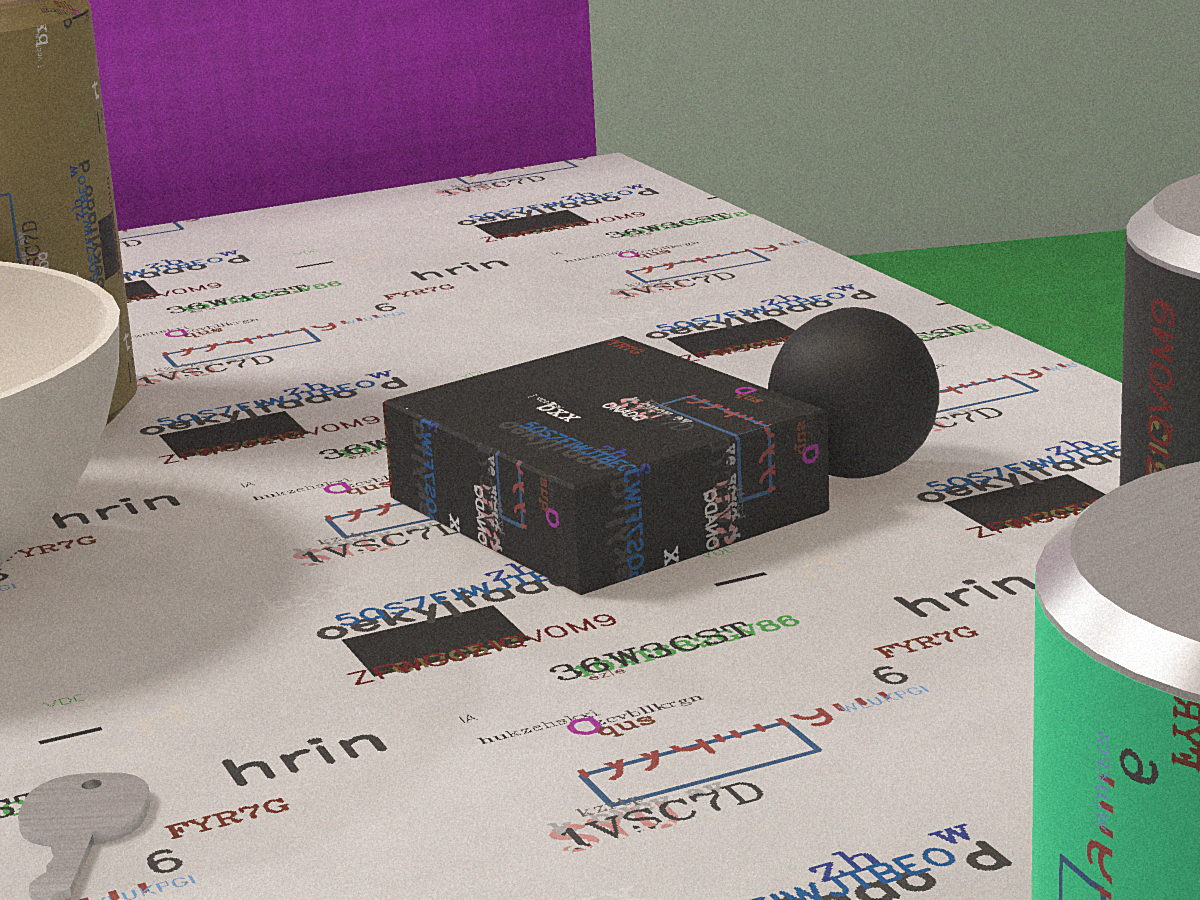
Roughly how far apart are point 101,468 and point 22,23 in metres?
0.12

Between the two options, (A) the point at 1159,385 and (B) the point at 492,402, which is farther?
(B) the point at 492,402

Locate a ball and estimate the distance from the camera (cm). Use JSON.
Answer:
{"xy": [862, 387], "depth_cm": 59.5}

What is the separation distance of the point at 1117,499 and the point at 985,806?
0.17 m

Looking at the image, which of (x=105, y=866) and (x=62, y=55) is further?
(x=62, y=55)

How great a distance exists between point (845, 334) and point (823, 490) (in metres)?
0.04

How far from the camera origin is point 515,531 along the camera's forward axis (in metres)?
0.58

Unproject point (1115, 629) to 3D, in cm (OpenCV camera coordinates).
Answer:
(5.8, 2.0, 27.5)

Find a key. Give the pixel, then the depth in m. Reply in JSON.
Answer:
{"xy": [79, 823], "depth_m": 0.465}

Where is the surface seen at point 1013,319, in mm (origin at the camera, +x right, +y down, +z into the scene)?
(626, -198, 3730)

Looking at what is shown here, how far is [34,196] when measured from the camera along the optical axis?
0.65 m

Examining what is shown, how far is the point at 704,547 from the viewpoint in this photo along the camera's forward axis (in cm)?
57.8

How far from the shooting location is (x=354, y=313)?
77.7 cm

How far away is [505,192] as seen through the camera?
0.91 meters

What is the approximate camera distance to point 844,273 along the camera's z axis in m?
0.79

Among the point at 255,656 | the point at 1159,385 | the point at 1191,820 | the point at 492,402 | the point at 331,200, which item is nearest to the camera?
the point at 1191,820

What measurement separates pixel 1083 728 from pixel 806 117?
3.78m

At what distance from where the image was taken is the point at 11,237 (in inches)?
25.44

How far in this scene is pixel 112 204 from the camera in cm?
67.5
